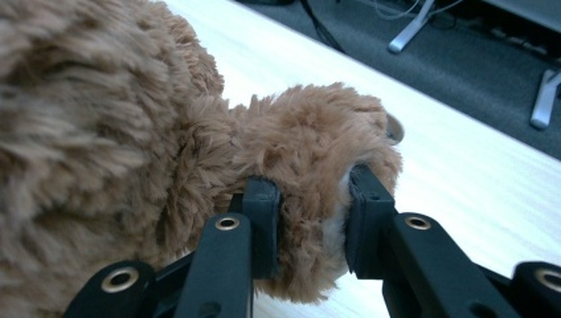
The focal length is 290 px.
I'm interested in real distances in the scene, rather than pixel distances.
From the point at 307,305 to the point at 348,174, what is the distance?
145 millimetres

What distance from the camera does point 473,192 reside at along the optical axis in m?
0.269

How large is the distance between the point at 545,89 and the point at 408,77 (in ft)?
2.461

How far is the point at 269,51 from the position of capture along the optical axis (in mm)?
351

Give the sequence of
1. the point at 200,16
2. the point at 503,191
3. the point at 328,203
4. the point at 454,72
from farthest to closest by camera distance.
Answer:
1. the point at 454,72
2. the point at 200,16
3. the point at 503,191
4. the point at 328,203

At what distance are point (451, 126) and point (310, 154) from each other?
29.7 cm

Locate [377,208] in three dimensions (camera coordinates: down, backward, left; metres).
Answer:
(0.013, -0.074, -0.025)

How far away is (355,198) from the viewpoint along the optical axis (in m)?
0.079

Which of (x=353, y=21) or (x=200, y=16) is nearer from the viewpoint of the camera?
(x=200, y=16)

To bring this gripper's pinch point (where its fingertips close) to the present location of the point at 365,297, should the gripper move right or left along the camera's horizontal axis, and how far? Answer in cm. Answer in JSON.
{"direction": "right", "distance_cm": 5.2}

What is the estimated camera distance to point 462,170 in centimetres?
28.4

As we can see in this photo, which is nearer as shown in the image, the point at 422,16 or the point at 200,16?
the point at 200,16

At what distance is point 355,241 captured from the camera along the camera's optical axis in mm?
79

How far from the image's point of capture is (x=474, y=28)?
1.804m

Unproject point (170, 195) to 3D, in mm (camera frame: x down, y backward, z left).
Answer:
(12, -91, 35)

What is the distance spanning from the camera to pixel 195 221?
9.0cm

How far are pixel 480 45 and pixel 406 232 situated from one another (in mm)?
2133

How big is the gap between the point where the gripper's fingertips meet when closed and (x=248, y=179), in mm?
31

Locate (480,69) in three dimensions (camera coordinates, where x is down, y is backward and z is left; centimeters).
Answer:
(-48.9, -156.6, -110.4)

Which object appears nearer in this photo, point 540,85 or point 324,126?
point 324,126

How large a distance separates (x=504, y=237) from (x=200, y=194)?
0.275 metres

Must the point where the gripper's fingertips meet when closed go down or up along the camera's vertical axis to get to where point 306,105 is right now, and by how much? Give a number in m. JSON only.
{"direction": "up", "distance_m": 0.024}

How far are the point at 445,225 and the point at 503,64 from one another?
188.2 cm

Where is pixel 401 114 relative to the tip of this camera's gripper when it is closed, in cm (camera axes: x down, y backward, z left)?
(-5.5, -20.5, -12.6)

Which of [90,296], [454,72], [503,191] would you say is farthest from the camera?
[454,72]

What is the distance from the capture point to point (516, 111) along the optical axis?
139.8 centimetres

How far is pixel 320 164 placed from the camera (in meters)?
0.085
